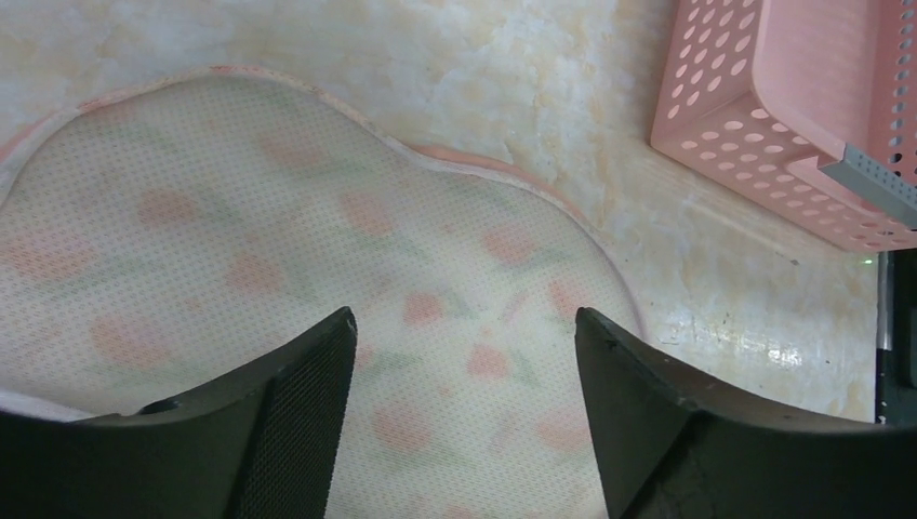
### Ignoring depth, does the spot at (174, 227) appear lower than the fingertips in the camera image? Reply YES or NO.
NO.

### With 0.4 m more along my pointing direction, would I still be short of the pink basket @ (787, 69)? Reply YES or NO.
NO.

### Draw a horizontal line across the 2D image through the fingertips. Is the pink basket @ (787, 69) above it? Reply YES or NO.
YES.

